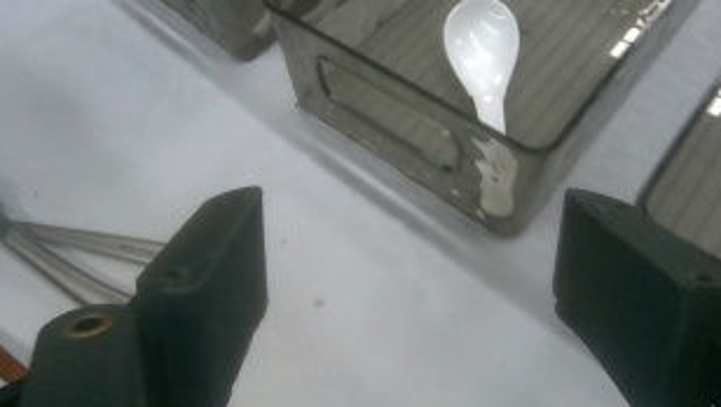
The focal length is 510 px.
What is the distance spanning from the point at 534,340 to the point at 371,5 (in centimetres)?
20.8

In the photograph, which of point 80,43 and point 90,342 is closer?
point 90,342

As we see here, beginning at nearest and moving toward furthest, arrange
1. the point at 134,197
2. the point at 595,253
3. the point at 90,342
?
1. the point at 90,342
2. the point at 595,253
3. the point at 134,197

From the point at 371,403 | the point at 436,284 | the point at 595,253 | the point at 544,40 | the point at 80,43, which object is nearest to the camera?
the point at 595,253

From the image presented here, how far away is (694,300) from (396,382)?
0.170m

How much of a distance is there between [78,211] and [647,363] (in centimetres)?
28.7

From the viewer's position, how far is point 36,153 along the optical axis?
305 millimetres

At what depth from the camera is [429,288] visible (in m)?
0.240

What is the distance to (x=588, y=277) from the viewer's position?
0.295 ft

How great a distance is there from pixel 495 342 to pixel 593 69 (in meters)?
0.172

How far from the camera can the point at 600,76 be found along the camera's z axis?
288mm

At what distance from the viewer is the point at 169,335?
68mm

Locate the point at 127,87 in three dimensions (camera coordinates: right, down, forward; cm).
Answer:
(-14.9, -7.4, 32.4)

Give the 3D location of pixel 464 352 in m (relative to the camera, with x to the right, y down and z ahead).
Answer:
(0.046, 0.065, 0.225)

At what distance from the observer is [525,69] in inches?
11.67

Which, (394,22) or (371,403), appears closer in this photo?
(371,403)

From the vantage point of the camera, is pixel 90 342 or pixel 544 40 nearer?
pixel 90 342

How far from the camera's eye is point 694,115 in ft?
0.599

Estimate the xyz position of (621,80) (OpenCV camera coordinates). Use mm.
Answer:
(116, -54, 222)

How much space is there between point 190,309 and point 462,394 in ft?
0.578

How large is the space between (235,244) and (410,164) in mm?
180

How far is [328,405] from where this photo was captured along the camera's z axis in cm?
22.0

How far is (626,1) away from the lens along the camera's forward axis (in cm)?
31.6
